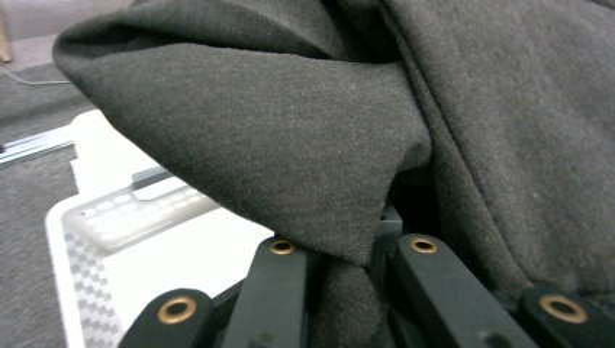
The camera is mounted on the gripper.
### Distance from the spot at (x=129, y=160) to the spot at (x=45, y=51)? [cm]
146.1

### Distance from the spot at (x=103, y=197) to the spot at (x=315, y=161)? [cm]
26.8

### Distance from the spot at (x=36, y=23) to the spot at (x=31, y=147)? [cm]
80.4

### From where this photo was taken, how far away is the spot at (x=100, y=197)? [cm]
27.0

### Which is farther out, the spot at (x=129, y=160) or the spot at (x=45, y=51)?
spot at (x=45, y=51)

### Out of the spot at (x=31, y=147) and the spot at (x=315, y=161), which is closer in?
spot at (x=315, y=161)

